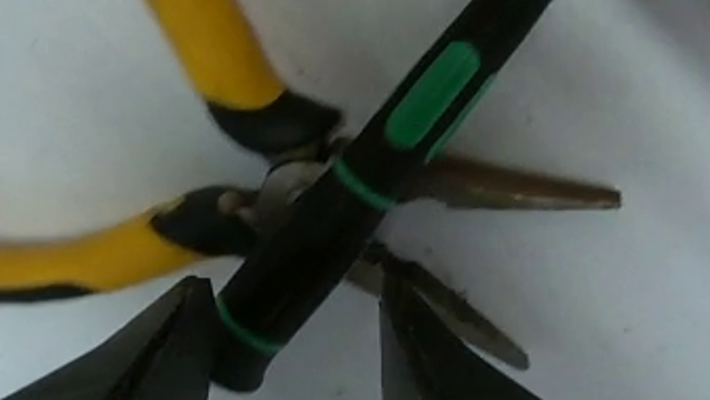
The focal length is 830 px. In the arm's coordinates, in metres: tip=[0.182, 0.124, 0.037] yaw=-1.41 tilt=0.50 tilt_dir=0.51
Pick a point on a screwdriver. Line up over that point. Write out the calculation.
Screwdriver: pixel (298, 266)
Where the gripper would land: (297, 291)
Error right in the image ≈ 0.000 m
Error up in the image ≈ 0.005 m
Image right, in the arm's axes = (cos(yaw), sin(yaw)) = (cos(-1.41), sin(-1.41)) = (0.160, -0.987)
Image up, in the arm's axes = (-sin(yaw), cos(yaw)) = (0.987, 0.160)
Move = error right × image right + error up × image up = 0.000 × (0.160, -0.987) + 0.005 × (0.987, 0.160) = (0.005, 0.001) m
Goal = tip + move = (0.182, 0.124) + (0.005, 0.001) = (0.187, 0.125) m
Distance to move = √(0.005² + 0.001²) = 0.005 m
Lined up before moving (within 0.02 m)? 0.005 < 0.02, so yes
